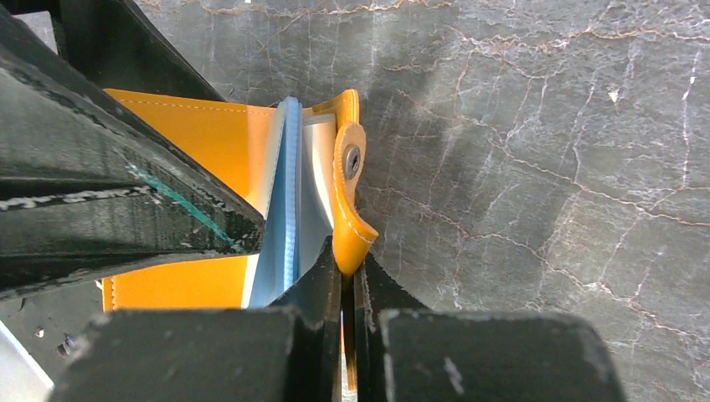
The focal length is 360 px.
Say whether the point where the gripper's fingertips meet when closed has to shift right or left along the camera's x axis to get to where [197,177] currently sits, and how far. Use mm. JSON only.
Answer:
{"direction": "left", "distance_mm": 39}

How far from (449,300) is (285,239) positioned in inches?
3.11

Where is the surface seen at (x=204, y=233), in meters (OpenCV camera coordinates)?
(-0.042, 0.009, 0.103)

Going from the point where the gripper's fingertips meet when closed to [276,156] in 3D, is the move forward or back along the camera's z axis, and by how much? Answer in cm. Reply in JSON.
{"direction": "back", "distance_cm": 3.4}

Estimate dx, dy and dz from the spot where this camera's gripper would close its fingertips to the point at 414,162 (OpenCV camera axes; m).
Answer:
(0.028, -0.034, 0.005)

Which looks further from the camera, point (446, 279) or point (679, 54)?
point (446, 279)

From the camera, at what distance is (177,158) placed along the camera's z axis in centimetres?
9.2

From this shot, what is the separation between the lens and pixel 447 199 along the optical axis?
150 millimetres

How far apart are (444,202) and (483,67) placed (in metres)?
0.06

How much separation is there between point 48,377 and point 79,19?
31.5 centimetres

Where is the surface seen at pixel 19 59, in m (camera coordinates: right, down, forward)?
(-0.062, -0.027, 0.067)

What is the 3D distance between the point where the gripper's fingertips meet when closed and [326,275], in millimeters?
50

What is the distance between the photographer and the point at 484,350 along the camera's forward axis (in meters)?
0.03

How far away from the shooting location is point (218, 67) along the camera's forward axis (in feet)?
0.64

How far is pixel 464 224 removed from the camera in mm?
148

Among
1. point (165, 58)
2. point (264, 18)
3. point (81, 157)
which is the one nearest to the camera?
point (81, 157)

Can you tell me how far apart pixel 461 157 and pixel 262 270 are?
3.48 inches

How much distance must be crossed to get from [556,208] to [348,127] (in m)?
0.09

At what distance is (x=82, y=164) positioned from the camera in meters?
0.08

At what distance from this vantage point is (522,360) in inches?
1.23

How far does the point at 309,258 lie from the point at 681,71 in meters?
0.13

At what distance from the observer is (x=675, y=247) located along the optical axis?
119 mm

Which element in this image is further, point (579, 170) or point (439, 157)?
point (439, 157)

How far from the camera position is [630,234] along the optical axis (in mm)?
124

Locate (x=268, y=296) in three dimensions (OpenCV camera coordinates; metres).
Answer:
(-0.029, 0.032, 0.123)

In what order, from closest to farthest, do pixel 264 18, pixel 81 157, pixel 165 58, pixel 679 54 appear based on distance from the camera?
pixel 81 157 < pixel 679 54 < pixel 165 58 < pixel 264 18

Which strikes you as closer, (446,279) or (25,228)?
(25,228)
